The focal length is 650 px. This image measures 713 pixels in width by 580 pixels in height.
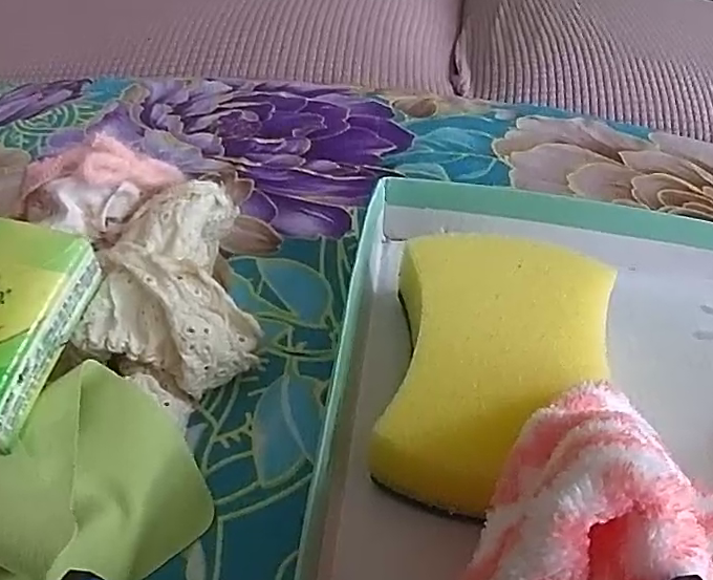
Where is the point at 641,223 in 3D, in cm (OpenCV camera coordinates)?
(11.6, -3.0, 24.6)

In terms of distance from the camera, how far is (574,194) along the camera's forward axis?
30.8 centimetres

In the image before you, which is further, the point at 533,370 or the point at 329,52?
the point at 329,52

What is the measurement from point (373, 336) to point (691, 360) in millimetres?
124

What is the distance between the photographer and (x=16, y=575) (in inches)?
5.07

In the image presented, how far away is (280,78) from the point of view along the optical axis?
0.427 meters

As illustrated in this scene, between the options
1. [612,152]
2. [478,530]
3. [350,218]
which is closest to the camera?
[478,530]

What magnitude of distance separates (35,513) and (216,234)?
129 mm

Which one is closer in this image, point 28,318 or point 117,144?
point 28,318

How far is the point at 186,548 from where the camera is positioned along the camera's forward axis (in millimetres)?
176

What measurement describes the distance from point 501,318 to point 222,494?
10.3 centimetres

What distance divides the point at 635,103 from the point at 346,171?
0.832ft

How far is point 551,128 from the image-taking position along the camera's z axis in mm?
359

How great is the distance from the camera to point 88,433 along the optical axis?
0.530 feet

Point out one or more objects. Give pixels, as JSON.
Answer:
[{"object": "open tray", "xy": [357, 383]}]

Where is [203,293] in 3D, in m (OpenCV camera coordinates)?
(-0.047, 0.000, 0.198)

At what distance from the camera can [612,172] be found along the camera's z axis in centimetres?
32.5

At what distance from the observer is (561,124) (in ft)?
1.198
